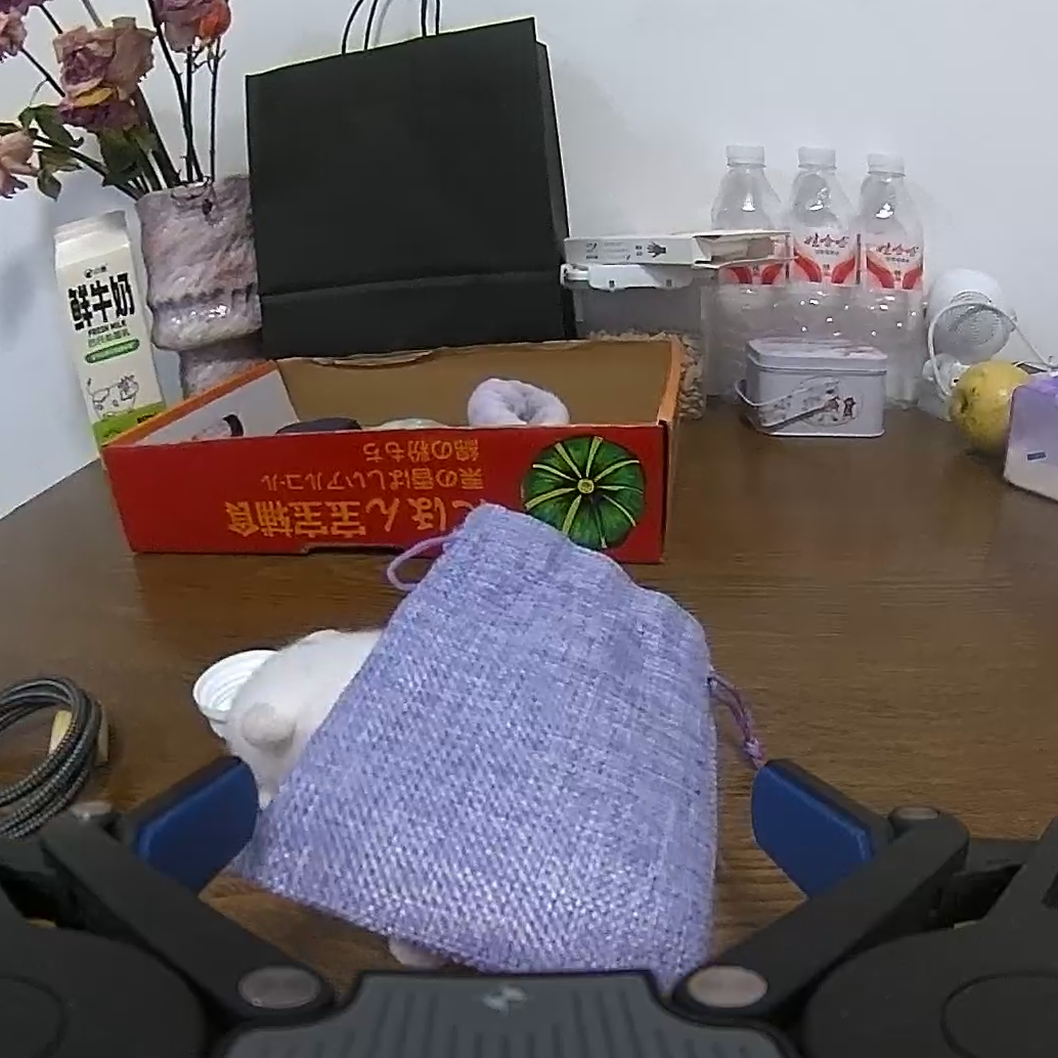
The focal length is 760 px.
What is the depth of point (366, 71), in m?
0.482
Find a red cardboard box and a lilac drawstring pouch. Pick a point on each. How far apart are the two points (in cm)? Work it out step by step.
Red cardboard box: pixel (194, 486), depth: about 39.6 cm
Lilac drawstring pouch: pixel (501, 800), depth: about 15.8 cm
Difference across the image: about 19.9 cm
Depth difference = 39.6 - 15.8 = 23.8 cm
Total distance = sqrt(difference across the image^2 + depth difference^2) = sqrt(19.9^2 + 23.8^2) = 31.0 cm
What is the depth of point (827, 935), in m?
0.062
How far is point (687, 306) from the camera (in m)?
0.529
